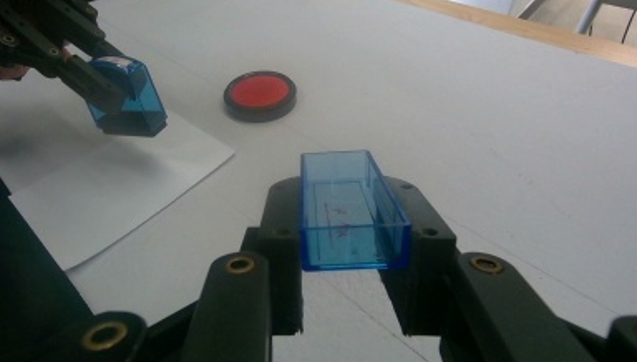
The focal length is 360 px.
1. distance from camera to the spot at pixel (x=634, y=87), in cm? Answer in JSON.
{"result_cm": 36.2}
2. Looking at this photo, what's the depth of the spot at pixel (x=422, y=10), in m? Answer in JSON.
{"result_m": 0.489}
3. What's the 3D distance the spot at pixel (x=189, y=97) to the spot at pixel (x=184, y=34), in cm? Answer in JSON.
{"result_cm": 14.5}
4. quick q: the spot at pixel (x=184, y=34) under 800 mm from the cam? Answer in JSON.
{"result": true}
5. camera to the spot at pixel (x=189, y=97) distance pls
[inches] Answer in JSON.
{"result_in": 13.9}
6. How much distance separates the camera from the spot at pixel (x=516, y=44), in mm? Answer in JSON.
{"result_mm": 425}
